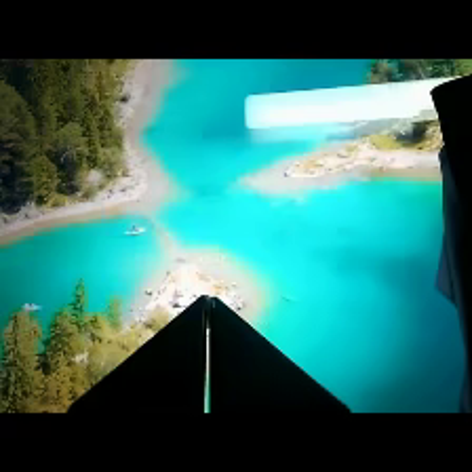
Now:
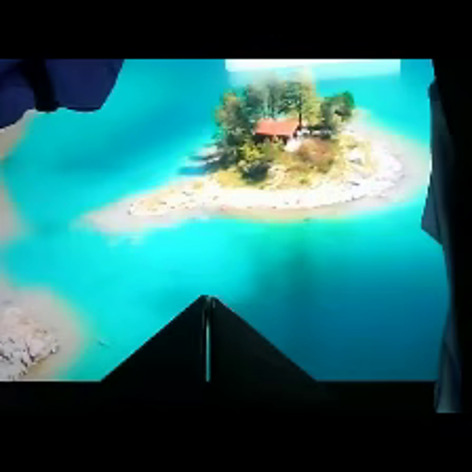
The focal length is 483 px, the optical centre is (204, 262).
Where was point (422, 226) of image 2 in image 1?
[436, 287]
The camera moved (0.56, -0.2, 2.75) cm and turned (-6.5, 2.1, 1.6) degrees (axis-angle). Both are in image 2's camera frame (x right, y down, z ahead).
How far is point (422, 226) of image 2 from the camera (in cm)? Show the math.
Match in image 1: (436, 287)
Lens distortion: small
With the camera's turn undone = (436, 287) rotated by (6.5, -2.1, -1.6) degrees = (415, 226)
Disparity in x = 415 - 422 = -7 px, too small to triangulate
Depth ≈ 43.6 cm
